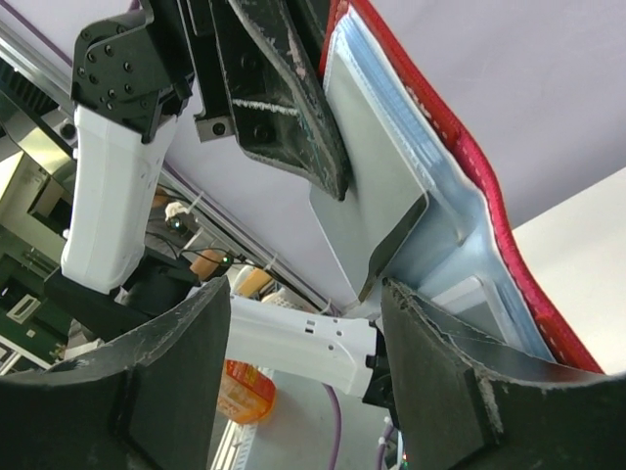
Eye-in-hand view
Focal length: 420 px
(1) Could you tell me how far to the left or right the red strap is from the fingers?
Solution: Right 59 millimeters.
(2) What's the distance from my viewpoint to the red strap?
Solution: 92 millimeters.
